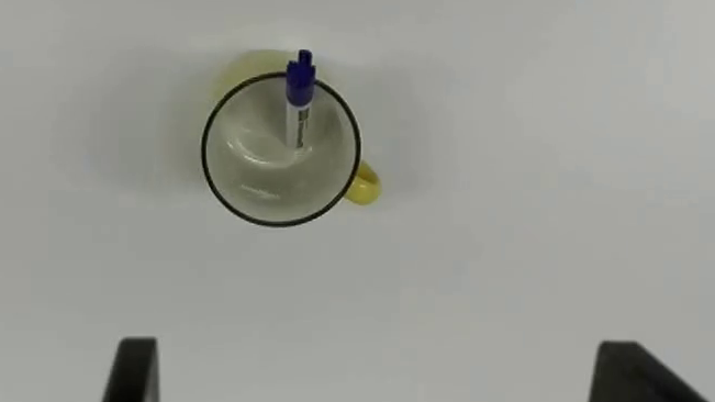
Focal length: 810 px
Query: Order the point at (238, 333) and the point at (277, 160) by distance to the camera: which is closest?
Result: the point at (277, 160)
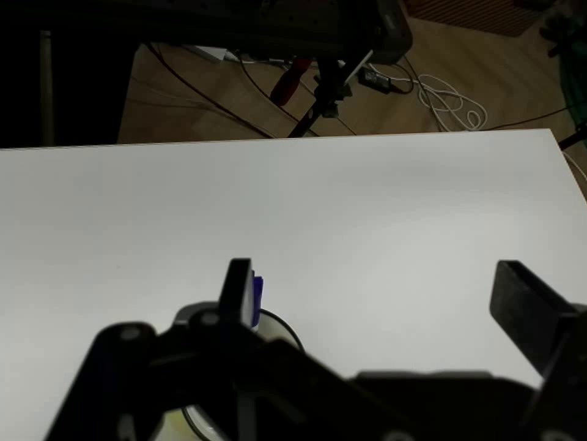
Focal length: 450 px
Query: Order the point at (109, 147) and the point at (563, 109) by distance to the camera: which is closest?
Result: the point at (109, 147)
